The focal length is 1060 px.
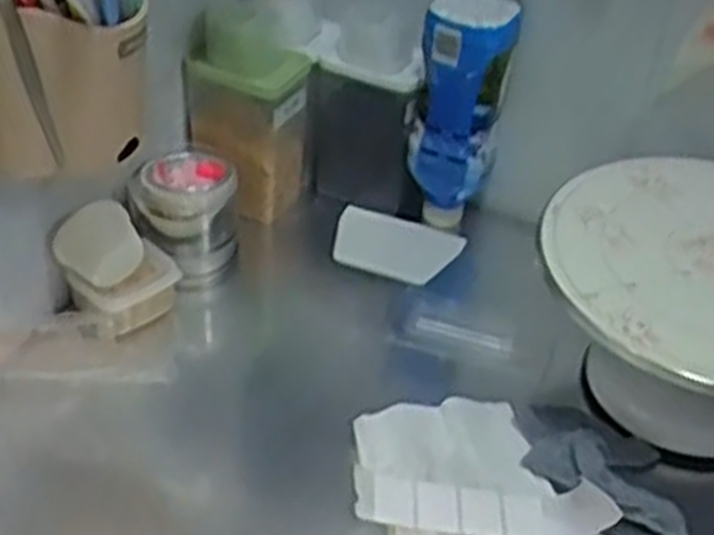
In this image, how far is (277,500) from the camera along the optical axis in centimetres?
139.5

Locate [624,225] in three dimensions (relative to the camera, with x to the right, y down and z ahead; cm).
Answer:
(22.4, -3.5, 88.4)

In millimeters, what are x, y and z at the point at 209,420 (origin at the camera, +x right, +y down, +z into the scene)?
(-189, 197, 1370)

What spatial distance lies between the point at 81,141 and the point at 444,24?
15.94 inches

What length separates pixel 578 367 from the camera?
3.179 ft

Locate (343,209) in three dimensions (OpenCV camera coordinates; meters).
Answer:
(-0.015, -0.062, 1.142)

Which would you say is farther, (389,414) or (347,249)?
(347,249)

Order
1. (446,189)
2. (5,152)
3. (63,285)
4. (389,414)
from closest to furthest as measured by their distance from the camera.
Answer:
1. (5,152)
2. (389,414)
3. (63,285)
4. (446,189)

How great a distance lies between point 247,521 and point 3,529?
556 millimetres

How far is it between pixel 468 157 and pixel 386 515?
41.1cm

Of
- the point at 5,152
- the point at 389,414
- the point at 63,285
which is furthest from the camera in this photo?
the point at 63,285

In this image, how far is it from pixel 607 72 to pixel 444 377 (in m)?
0.366

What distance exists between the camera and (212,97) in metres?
1.102

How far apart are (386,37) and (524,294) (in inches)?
12.27

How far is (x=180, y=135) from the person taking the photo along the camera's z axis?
106.3 cm

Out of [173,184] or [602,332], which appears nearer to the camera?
[602,332]

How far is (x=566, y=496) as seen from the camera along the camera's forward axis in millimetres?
786

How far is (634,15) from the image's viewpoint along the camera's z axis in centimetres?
100.3

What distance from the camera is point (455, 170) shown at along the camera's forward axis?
1060 millimetres

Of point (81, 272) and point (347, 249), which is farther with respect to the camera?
point (347, 249)

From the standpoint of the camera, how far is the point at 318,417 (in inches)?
50.94

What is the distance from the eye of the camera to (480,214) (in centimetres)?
117.4

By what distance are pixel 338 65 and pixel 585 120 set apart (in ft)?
0.966
